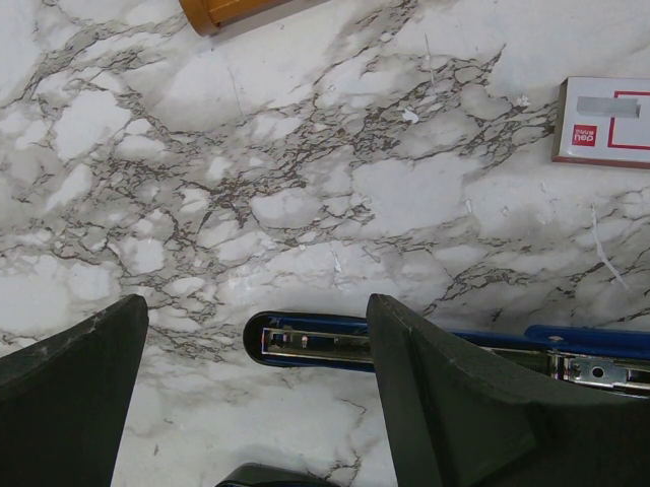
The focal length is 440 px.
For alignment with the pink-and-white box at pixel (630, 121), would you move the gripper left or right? right
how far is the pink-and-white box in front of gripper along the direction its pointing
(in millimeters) about 91 mm
